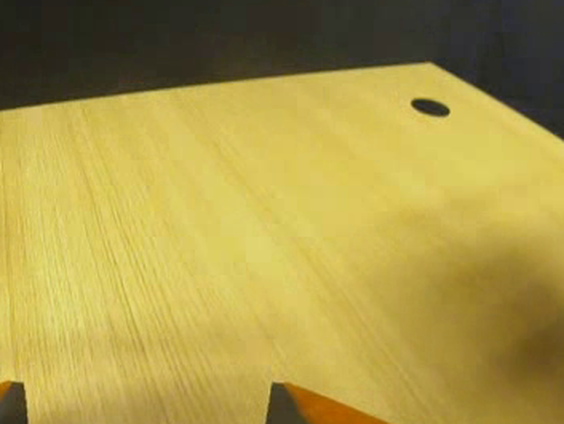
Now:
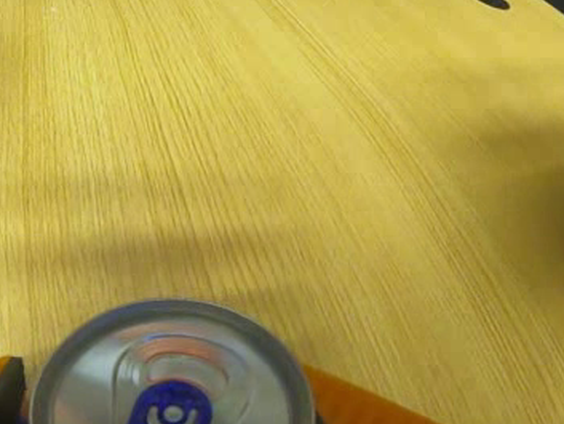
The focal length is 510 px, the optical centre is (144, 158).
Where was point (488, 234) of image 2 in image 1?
[415, 347]
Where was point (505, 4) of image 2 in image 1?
[446, 109]
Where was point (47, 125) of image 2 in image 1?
[27, 287]
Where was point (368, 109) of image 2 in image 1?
[305, 247]
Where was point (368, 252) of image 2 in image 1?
[301, 378]
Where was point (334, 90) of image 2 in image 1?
[275, 232]
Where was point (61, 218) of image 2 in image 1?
[44, 368]
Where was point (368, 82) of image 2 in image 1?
[306, 220]
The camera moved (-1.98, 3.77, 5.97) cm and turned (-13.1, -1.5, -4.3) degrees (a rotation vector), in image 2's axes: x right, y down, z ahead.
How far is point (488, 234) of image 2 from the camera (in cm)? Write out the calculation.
Match in image 1: (415, 347)
Lens distortion: too large to triangulate
Depth by eye ~ 23.9 cm
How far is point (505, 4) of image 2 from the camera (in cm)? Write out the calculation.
Match in image 1: (446, 109)
Lens distortion: too large to triangulate
Depth by eye ~ 47.8 cm
